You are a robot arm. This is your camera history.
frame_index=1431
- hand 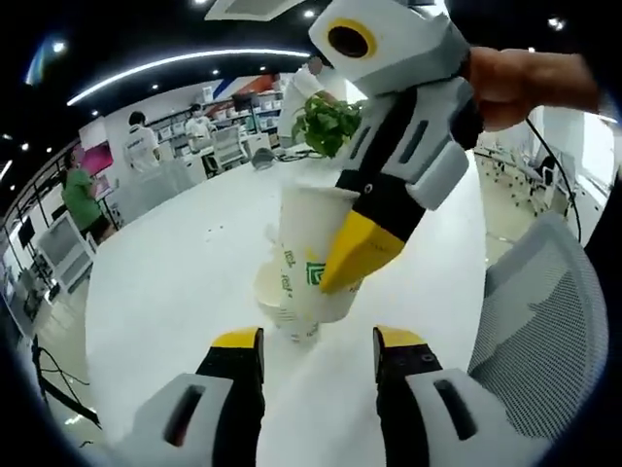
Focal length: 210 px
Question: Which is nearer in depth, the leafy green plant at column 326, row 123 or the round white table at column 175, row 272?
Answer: round white table

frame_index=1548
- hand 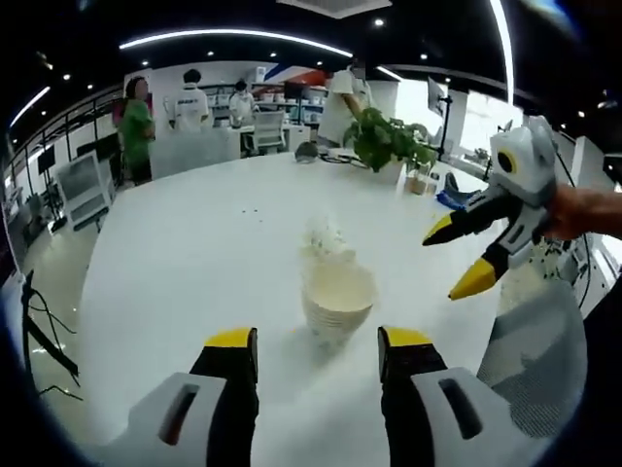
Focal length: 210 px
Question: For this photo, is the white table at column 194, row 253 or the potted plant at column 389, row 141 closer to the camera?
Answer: white table

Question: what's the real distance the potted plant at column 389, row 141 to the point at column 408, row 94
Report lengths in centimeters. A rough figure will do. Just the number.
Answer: 589

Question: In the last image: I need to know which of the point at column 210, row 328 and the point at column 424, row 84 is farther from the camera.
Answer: point at column 424, row 84

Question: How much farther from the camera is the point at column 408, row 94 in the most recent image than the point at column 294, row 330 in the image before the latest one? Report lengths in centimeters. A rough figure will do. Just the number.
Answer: 433

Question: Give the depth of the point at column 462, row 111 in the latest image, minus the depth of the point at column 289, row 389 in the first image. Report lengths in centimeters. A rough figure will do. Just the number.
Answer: 351

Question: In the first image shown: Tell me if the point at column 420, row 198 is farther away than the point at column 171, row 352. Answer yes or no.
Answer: no

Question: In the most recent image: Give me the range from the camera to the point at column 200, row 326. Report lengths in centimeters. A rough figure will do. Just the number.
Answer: 25

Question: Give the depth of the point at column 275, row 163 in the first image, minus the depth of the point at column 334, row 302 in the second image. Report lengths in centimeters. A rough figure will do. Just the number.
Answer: 83

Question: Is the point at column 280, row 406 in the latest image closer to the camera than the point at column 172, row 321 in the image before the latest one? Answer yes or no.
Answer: yes

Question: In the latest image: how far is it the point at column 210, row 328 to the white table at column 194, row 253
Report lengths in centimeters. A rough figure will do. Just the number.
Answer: 19

